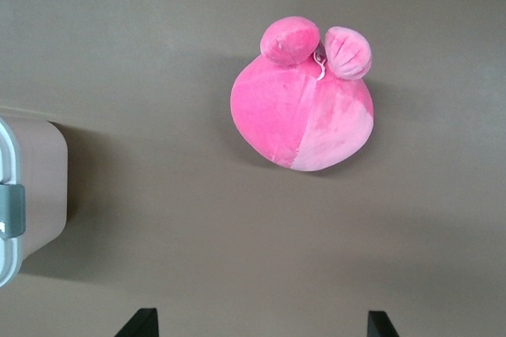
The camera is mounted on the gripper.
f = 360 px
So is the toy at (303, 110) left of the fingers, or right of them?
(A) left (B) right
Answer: B
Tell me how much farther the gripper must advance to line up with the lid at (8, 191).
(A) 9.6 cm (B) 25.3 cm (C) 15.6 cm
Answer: B
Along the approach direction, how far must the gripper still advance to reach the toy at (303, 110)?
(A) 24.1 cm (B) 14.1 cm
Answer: A
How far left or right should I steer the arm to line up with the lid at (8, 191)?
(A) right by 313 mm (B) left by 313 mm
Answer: B
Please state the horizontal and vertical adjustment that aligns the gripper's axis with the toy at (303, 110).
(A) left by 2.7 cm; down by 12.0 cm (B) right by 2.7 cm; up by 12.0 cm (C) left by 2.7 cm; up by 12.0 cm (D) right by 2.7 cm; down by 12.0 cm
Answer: B
